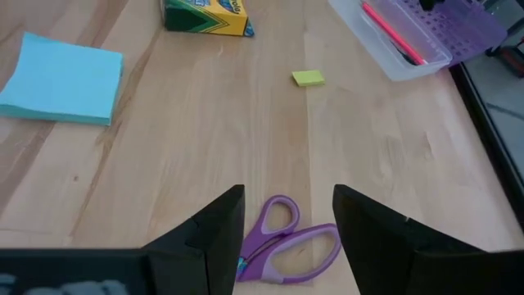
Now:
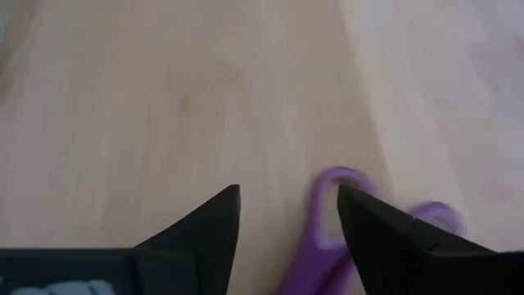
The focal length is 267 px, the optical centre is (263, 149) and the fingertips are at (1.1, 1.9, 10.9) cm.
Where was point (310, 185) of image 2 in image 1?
[263, 203]
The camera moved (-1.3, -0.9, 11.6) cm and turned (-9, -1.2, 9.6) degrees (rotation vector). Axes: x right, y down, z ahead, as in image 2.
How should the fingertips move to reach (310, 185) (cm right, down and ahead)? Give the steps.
In image 1: (263, 203)
Lens distortion: small
Corrected for the turn = (263, 203) rotated by (9, 1.2, -9.6) degrees = (274, 159)
Parallax in x = 274 - 310 = -36 px
Pixels from centre = 274 - 263 = 11 px
Depth = (focal length * move right - pixels from centre * move ahead) / parallax = (267 * (-1.3) - 11 * 11.6) / (-36) = (-347.1 - 127.6) / (-36) = -474.7 / (-36) = 13.2 cm
Right of the camera = (x - centre x) * depth / focal length = (310 - 263) * 13.2 / 267 = 2.3 cm
Down from the camera = (y - centre y) * depth / focal length = (185 - 149) * 13.2 / 267 = 1.8 cm
Offset = (right, down, depth) - fingertips = (2.3, 1.8, 13.2) - (1.1, 1.9, 10.9) = (1.2, -0.1, 2.3) cm
Would the fingertips close on that exact spot? no
